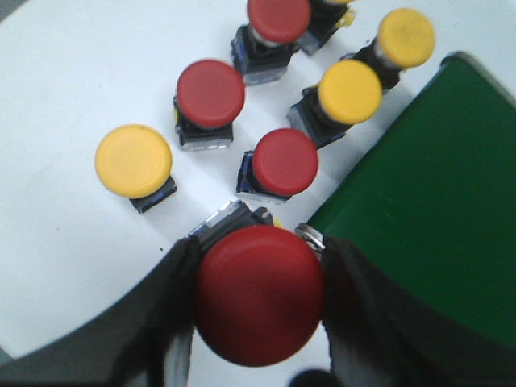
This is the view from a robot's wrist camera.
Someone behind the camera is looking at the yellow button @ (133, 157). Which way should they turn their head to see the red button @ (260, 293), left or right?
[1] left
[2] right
2
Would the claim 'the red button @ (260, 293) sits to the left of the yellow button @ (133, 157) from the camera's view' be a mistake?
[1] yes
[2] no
1
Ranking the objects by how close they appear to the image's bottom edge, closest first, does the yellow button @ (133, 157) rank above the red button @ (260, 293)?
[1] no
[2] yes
1
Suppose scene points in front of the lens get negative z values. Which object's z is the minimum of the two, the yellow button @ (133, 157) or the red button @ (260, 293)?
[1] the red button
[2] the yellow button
2
